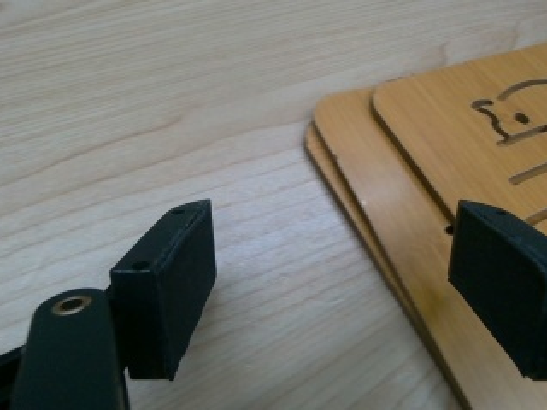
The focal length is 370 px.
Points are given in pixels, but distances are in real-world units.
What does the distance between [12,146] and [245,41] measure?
101 millimetres

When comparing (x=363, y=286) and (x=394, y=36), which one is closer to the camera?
(x=363, y=286)

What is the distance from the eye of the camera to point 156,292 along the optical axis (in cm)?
6.5

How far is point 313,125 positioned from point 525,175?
0.081 m

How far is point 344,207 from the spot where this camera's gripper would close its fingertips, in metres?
0.017

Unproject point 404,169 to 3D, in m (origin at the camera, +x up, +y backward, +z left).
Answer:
(0.013, -0.130, -0.047)

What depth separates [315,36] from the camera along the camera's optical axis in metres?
0.176

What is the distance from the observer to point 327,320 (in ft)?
0.357

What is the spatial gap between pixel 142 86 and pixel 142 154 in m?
0.035

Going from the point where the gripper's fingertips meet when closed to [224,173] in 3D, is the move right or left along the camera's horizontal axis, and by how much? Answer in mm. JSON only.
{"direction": "left", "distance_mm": 34}

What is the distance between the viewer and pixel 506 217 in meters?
0.079

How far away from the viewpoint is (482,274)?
7.8cm

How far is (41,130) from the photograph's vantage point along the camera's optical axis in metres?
0.137

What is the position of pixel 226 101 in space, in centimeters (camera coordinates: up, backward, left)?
(4.2, -15.1, 1.9)

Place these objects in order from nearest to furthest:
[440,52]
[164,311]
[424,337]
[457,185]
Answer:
[164,311] → [424,337] → [457,185] → [440,52]

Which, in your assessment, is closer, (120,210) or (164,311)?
(164,311)

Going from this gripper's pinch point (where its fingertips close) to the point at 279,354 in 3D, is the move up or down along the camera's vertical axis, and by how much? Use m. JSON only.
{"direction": "down", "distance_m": 0.034}

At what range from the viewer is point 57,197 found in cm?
12.4

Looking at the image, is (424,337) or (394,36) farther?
(394,36)

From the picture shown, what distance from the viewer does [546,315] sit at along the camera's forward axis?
0.202 feet

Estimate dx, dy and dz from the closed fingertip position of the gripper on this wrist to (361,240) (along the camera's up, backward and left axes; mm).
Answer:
(-4, -8, -13)

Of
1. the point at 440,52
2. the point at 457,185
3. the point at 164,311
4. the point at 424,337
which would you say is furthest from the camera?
the point at 440,52

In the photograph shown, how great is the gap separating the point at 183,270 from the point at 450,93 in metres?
0.132

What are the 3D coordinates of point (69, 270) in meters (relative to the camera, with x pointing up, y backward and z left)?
(-0.019, -0.112, 0.060)

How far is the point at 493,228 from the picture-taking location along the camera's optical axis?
0.247 feet

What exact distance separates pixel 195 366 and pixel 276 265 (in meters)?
0.036

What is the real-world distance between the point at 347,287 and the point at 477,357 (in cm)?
4.1
